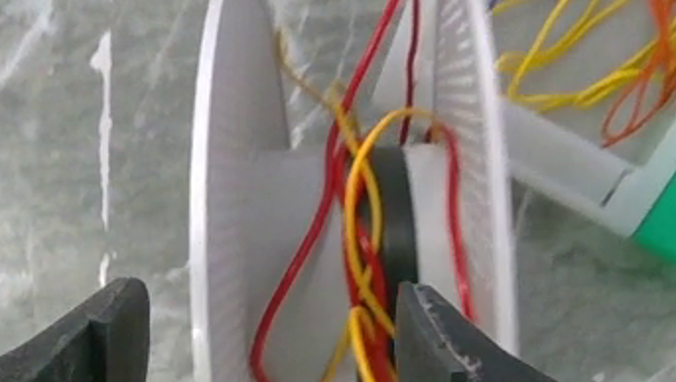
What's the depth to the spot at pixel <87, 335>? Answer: Approx. 11.4 centimeters
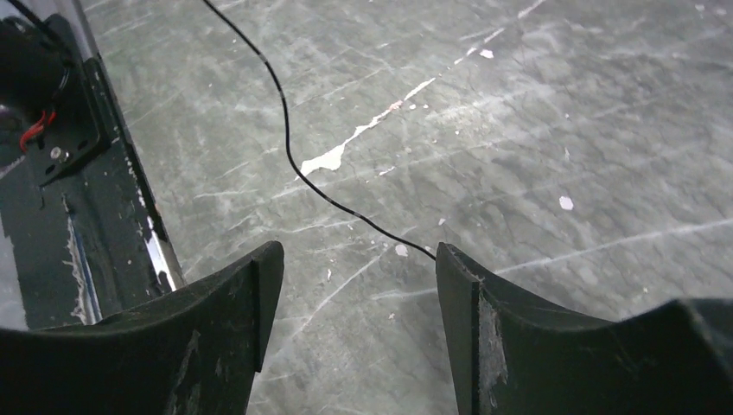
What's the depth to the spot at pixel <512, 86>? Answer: Approx. 23.6 centimeters
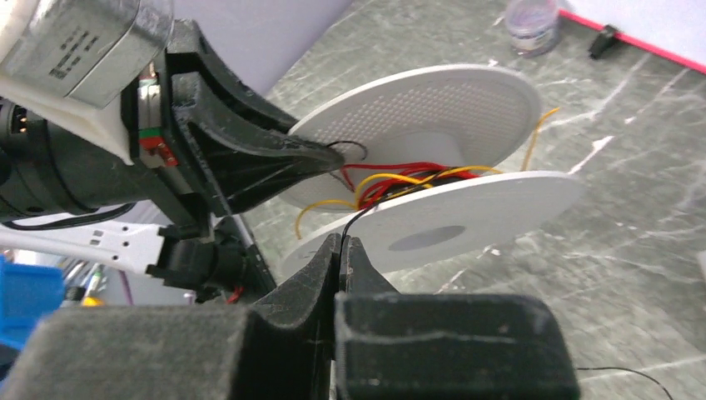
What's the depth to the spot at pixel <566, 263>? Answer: Approx. 36.9 centimeters
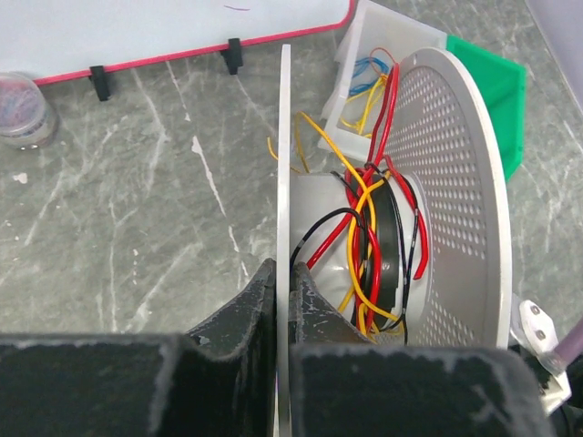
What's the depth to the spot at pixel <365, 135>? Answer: Approx. 50.0 centimeters
